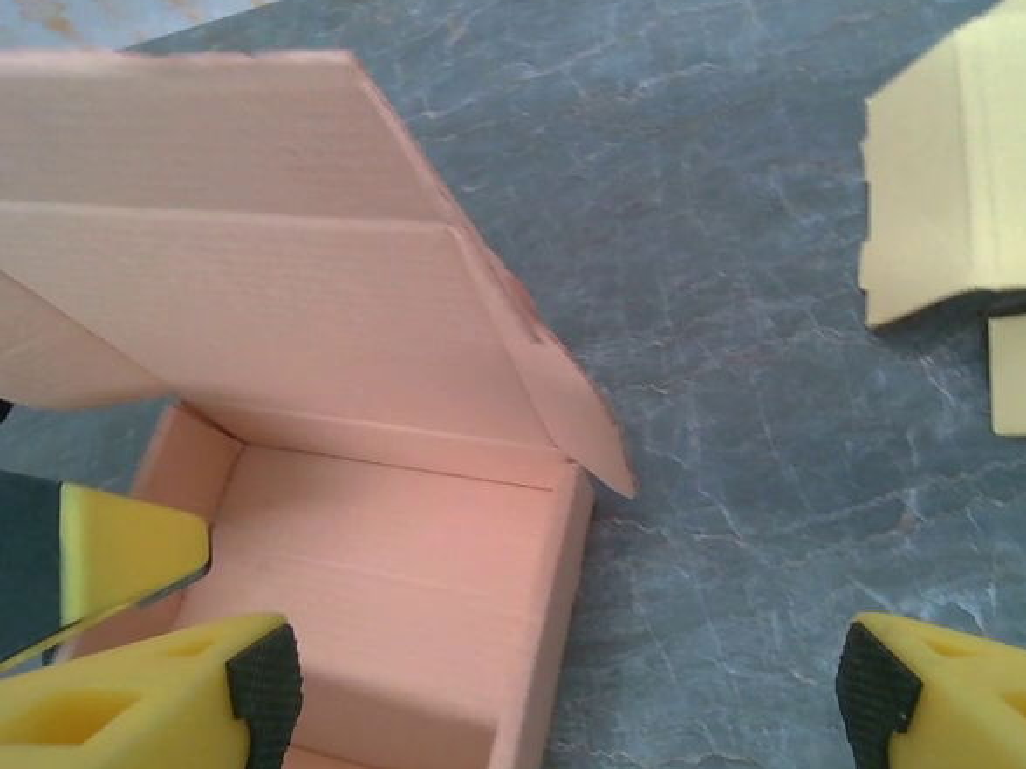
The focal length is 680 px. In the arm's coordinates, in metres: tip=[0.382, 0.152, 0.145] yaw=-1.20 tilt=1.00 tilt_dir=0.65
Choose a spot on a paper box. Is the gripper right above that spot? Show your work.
Paper box: at (231, 236)
Going straight down, the gripper lands at: (736, 699)
Error right in the picture ≈ -0.064 m
Error up in the picture ≈ 0.078 m
Picture right, in the arm's axes = (cos(yaw), sin(yaw)) = (cos(-1.20), sin(-1.20)) = (0.362, -0.932)
Picture up, in the arm's axes = (-sin(yaw), cos(yaw)) = (0.932, 0.362)
Move = error right × picture right + error up × picture up = -0.064 × (0.362, -0.932) + 0.078 × (0.932, 0.362) = (0.050, 0.088) m
New position = tip + move = (0.382, 0.152) + (0.050, 0.088) = (0.432, 0.240) m
Length of the move = √(0.050² + 0.088²) = 0.101 m
Lined up (within 0.02 m)? 0.101 ≥ 0.02, so no
